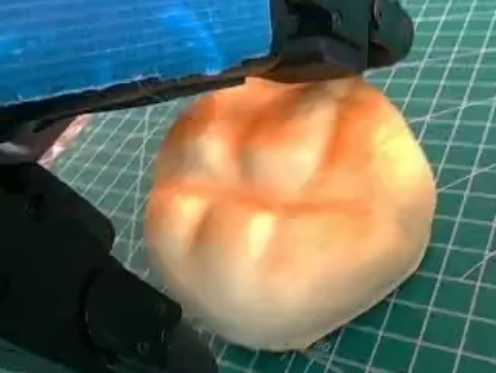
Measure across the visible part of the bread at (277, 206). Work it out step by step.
True size ≈ 7.0 cm
Edge pixels: (162, 276), (409, 128)
Size in the image = sqrt((409 - 162)^2 + (276 - 128)^2) = 288 px
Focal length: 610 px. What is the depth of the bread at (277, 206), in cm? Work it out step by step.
Depth = focal length * true size / size in the image = 610 * 7.0 / 288 = 14.8 cm
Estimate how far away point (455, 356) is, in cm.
13.9
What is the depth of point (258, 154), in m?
0.140
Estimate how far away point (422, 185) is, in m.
0.144
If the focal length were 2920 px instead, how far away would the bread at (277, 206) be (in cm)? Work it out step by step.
Depth = focal length * true size / size in the image = 2920 * 7.0 / 288 = 71.0 cm
